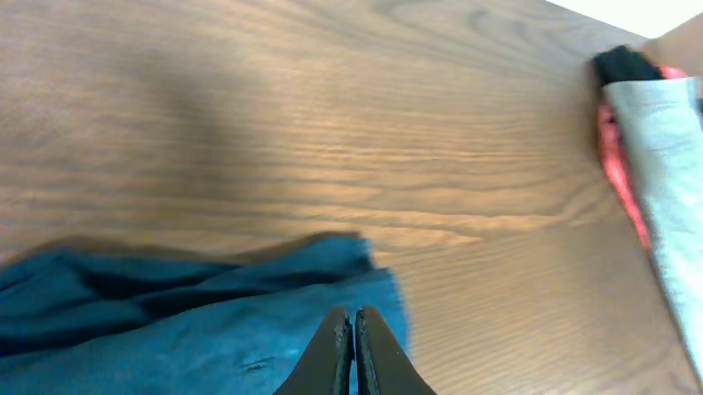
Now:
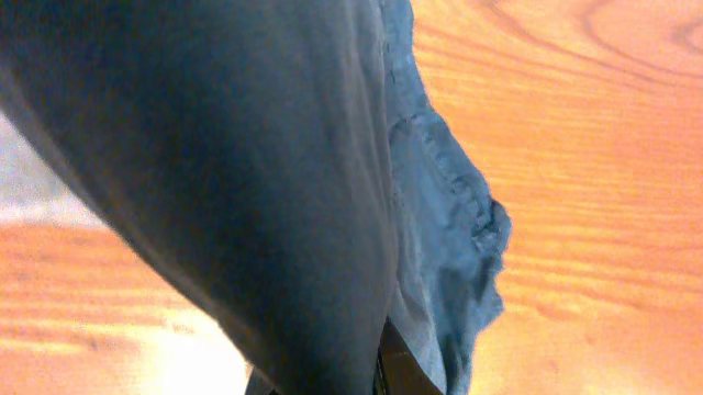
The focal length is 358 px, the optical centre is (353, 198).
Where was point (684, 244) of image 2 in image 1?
[422, 184]
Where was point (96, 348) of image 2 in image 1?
out of view
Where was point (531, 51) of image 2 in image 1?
[224, 0]
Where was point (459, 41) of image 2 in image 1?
out of view
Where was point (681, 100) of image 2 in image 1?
[396, 59]
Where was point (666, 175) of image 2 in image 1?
[392, 121]
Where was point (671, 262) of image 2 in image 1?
[412, 202]
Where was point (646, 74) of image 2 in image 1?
[357, 34]
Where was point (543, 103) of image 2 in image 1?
[242, 48]
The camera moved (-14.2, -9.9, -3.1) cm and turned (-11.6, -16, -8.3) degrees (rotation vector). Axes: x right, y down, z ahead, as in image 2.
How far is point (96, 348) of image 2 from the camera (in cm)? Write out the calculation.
Match in image 1: out of view, so can't triangulate
Depth: about 20.4 cm
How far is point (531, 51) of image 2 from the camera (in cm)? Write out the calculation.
Match in image 1: (224, 0)
Lens distortion: small
With the camera's turn undone = (224, 0) rotated by (11.6, 16, 8.3) degrees = (356, -106)
Disparity in x = 356 - 531 = -175 px
Pixels from centre = 356 - 353 = 3 px
Depth = (focal length * move right - pixels from centre * move ahead) / disparity = (358 * (-14.2) - 3 * (-3.1)) / (-175) = (-5083.6 - (-9.3)) / (-175) = -5074.3 / (-175) = 29.0 cm
